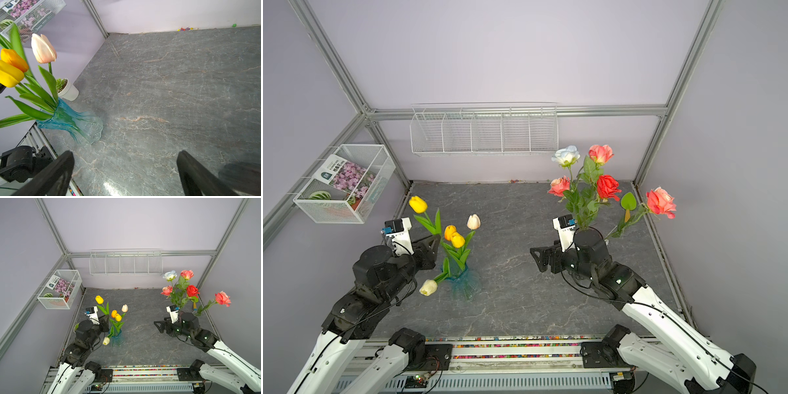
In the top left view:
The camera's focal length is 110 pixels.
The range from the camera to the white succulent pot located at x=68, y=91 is 526 mm.
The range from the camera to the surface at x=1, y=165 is 318 mm.
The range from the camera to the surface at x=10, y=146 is 548 mm.
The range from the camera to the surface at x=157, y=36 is 564 mm.
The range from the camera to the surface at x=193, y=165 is 80 mm.
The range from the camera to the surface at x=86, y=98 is 539 mm.
